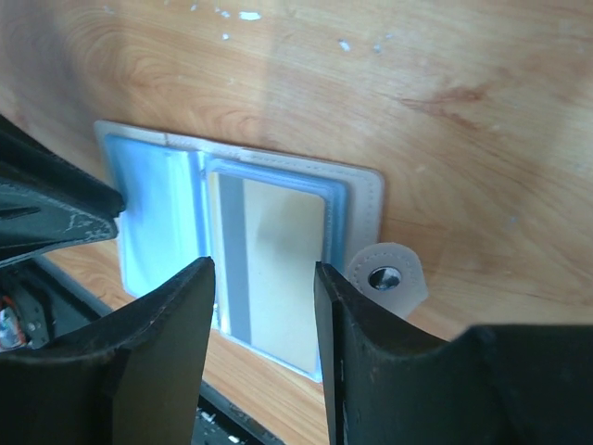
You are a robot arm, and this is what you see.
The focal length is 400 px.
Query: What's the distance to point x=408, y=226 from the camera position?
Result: approx. 13.8 centimetres
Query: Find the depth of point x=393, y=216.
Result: approx. 13.9 centimetres
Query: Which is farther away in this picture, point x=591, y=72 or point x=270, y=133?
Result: point x=270, y=133
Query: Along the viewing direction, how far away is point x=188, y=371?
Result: approx. 10.6 centimetres
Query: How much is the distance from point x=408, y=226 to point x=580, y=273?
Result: approx. 5.0 centimetres
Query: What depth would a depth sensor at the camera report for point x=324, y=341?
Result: approx. 11.2 centimetres
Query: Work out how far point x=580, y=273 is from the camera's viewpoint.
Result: approx. 11.6 centimetres
